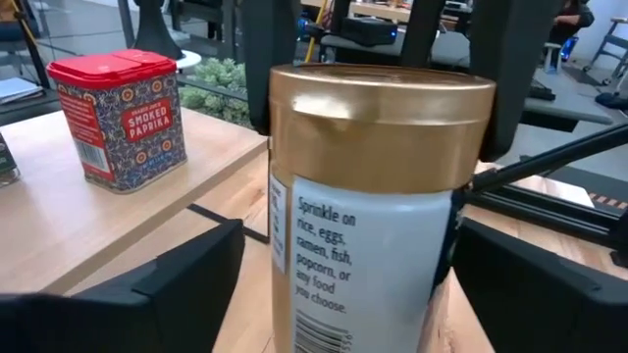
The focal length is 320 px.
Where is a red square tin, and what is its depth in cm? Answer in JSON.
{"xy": [118, 117], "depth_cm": 19.4}
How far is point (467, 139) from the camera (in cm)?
7.4
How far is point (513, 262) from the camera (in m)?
0.07
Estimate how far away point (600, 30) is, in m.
4.06
